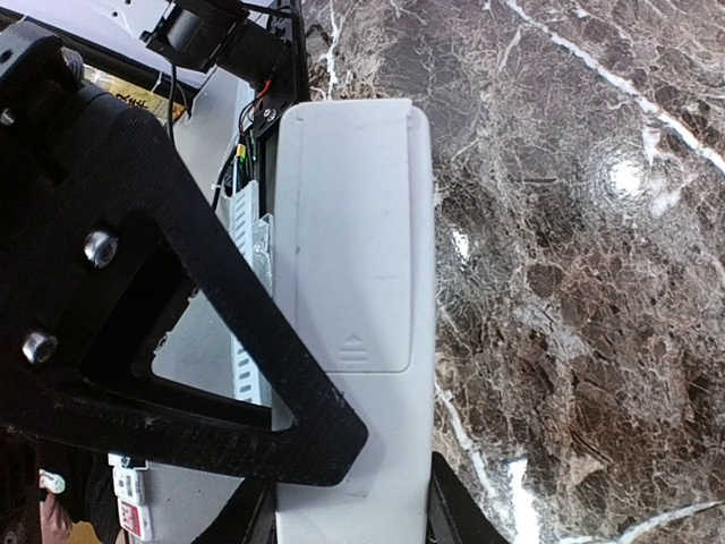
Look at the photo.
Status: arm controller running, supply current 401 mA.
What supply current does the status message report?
The reported supply current is 401 mA.
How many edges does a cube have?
A cube has 12 edges.
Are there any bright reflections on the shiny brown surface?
Yes, several bright glare spots
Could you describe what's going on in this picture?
A black gripper is holding a white remote control with its back facing the camera. A brown marble surface with white veins fills the right side. On the left there are cables, a white slotted strip and other equipment.
Which of the two, point <547, 507> or point <188, 439>, is further from the camera?
Point <547, 507>
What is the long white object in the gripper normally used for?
Controlling a device from a distance
